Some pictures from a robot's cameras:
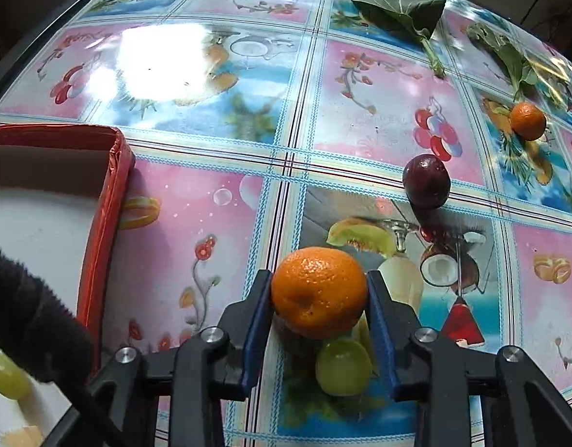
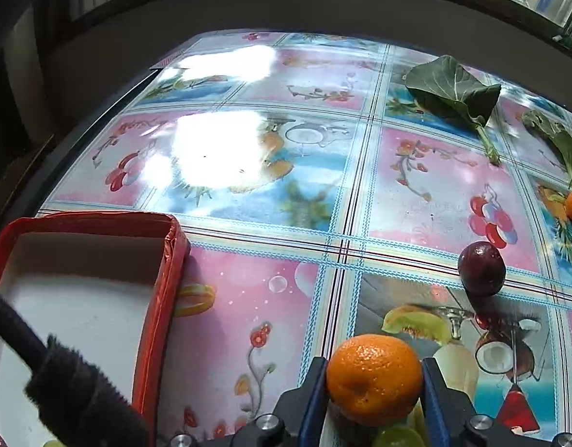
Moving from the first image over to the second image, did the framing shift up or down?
Up
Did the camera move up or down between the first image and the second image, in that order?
Up
